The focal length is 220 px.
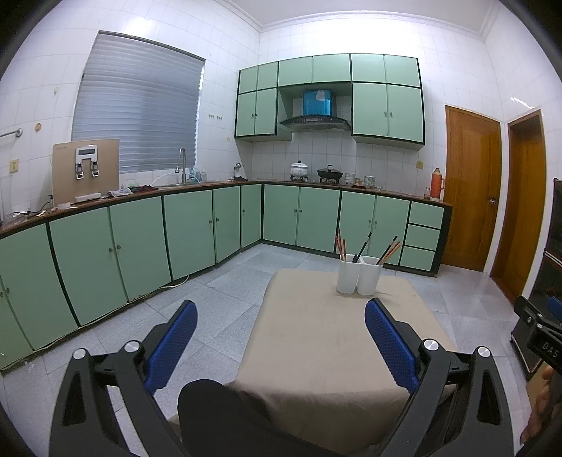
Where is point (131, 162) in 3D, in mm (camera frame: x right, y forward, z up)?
(-1335, 1506, 689)

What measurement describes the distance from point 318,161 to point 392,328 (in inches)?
111.02

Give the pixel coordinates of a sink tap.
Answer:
(184,166)

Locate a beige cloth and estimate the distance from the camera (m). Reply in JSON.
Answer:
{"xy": [327, 338], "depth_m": 0.508}

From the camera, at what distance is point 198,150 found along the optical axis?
2.174 metres

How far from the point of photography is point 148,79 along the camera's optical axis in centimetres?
133.3

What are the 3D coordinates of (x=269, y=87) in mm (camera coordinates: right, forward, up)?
(-141, 2215, 1904)

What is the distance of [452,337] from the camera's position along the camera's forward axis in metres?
1.007

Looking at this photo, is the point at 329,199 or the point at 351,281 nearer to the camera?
the point at 351,281

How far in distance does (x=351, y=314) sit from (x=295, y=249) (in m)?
1.973

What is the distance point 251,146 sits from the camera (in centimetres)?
300.5

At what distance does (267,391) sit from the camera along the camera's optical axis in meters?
0.353

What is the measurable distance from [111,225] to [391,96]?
8.735 ft

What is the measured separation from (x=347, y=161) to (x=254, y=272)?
175.5 centimetres

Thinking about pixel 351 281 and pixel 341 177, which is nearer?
pixel 351 281

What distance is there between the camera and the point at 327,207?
2.236 meters

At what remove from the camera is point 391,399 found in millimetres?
315

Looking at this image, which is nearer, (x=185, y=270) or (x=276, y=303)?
(x=276, y=303)

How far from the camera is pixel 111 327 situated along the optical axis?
0.984 m

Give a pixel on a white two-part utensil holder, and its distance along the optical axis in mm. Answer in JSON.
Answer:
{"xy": [362, 277], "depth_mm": 695}
